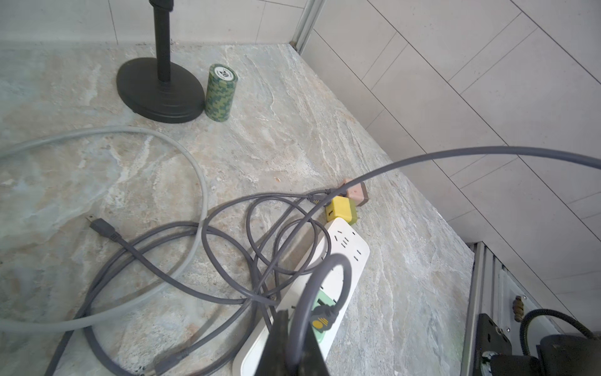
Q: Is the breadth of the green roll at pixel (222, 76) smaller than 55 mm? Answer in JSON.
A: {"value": true}
